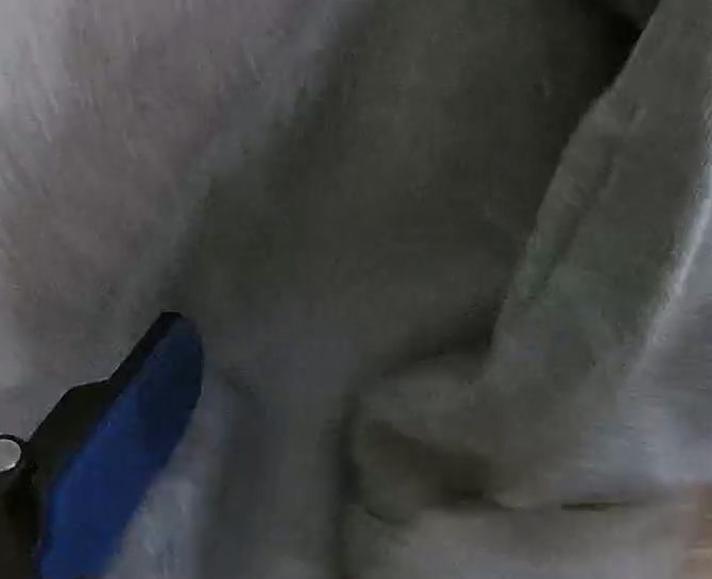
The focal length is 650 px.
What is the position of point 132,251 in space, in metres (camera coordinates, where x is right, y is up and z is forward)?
(-0.032, 0.004, 0.089)

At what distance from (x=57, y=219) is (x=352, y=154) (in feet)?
0.152

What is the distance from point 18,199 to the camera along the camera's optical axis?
0.075m

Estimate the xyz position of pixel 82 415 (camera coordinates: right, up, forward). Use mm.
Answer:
(-36, -18, 78)

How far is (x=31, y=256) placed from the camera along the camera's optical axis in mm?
78

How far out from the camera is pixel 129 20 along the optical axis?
79 millimetres

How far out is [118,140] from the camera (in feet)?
0.271

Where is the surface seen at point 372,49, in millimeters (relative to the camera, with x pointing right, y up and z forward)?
(2, 37, 95)

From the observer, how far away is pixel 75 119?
7.8 centimetres

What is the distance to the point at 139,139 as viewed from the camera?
3.33 inches

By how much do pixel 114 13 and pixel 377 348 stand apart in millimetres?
65

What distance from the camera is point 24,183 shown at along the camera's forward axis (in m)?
0.075

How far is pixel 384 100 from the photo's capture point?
97mm

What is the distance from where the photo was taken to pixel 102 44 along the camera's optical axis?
7.7 cm
